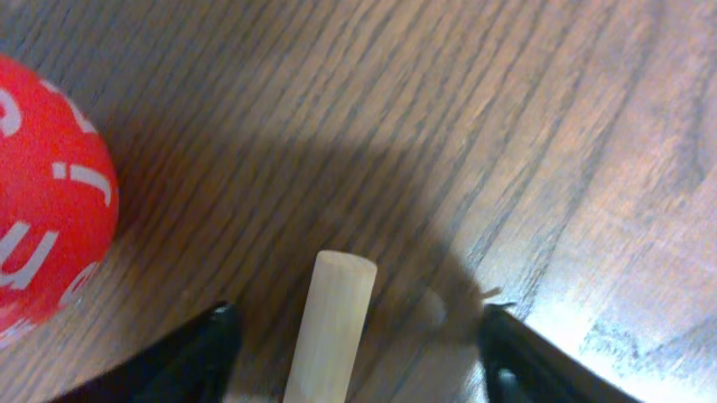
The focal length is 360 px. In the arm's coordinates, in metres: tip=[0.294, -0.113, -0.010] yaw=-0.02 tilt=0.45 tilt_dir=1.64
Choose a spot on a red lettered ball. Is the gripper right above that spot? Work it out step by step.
Red lettered ball: pixel (58, 179)
Where the gripper would land: (354, 333)
Gap right in the picture ≈ -0.052 m
Gap up in the picture ≈ 0.038 m
Picture right, in the arm's axes = (cos(yaw), sin(yaw)) = (cos(-0.02), sin(-0.02)) = (1.000, -0.020)
Picture up, in the arm's axes = (-sin(yaw), cos(yaw)) = (0.020, 1.000)
Move = gap right × picture right + gap up × picture up = -0.052 × (1.000, -0.020) + 0.038 × (0.020, 1.000) = (-0.051, 0.039) m
Target = tip + move = (0.294, -0.113) + (-0.051, 0.039) = (0.243, -0.074) m
Length of the move = √((-0.051)² + 0.039²) = 0.064 m
Lined up (within 0.02 m)? 0.064 ≥ 0.02, so no
